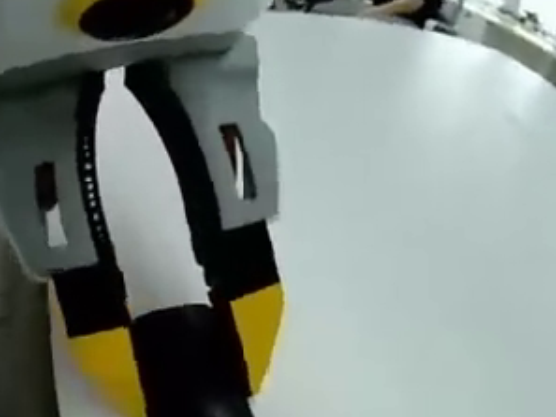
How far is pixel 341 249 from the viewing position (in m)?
0.23

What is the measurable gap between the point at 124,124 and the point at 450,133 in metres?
0.32

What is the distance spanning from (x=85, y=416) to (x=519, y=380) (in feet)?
0.73

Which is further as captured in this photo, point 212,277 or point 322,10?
point 322,10

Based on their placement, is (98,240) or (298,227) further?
(298,227)

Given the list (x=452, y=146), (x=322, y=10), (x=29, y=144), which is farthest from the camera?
(x=322, y=10)

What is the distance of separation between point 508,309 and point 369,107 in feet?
0.81

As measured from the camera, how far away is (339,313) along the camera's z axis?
0.633ft

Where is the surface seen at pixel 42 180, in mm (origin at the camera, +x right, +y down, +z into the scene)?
(-72, -12, 108)

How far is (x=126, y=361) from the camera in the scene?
121mm

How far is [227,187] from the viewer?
13.0cm

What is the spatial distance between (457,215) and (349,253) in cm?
11.0

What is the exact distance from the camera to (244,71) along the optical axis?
128 mm

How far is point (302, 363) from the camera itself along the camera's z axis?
16.8 cm

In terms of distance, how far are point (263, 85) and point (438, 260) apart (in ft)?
0.84

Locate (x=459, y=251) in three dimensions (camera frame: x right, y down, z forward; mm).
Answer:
(123, 22, 246)

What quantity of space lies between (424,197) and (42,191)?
0.837ft

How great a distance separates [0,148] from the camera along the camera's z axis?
98mm

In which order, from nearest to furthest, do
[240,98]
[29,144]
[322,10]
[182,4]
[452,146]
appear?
[182,4] → [29,144] → [240,98] → [452,146] → [322,10]

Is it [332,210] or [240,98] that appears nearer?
[240,98]

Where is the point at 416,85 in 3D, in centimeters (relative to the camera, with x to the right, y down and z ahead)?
(19.0, -17.1, 49.4)

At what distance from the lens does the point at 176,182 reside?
0.26m

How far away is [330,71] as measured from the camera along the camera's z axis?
468mm
